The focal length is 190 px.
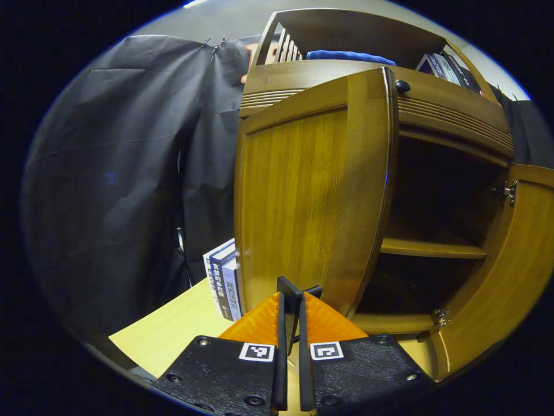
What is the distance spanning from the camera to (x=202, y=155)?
187 mm

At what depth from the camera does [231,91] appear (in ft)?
0.595

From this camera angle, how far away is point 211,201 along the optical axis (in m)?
0.201

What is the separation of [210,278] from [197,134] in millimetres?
169

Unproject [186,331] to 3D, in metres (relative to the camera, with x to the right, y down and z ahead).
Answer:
(-0.076, 0.111, 0.104)

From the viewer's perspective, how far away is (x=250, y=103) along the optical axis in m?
0.081

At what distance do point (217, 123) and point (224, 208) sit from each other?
0.369 ft

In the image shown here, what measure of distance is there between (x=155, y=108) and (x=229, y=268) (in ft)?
0.627

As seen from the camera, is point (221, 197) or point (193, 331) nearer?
point (193, 331)

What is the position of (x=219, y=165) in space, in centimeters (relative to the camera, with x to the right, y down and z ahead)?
(-6.5, -5.3, 19.3)

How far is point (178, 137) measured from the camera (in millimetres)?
162

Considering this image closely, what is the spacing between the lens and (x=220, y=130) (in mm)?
187

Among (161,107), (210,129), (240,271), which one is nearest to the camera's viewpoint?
(240,271)

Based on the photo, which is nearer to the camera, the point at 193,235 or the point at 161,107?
the point at 161,107

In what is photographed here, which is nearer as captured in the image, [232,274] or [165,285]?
[232,274]

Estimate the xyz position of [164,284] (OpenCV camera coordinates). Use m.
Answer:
(-0.143, 0.107, 0.182)

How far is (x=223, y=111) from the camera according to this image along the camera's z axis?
184 millimetres

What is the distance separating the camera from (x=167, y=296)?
0.186 meters

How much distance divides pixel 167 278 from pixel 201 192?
0.128 metres

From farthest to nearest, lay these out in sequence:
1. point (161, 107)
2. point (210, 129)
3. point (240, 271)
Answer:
point (210, 129)
point (161, 107)
point (240, 271)

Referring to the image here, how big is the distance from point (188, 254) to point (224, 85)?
0.787 feet

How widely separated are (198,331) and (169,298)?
4.63 inches

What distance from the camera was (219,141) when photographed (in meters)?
0.188
